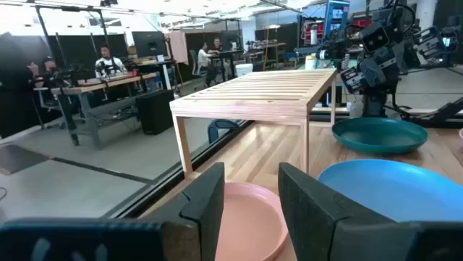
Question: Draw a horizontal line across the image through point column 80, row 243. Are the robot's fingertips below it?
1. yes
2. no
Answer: 2

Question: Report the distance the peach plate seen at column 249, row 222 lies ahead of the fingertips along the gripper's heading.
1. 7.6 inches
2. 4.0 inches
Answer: 1

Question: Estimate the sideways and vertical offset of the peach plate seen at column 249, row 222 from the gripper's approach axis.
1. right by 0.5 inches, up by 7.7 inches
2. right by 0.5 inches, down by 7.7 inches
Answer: 2

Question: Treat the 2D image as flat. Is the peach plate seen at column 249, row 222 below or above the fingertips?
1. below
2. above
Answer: 1

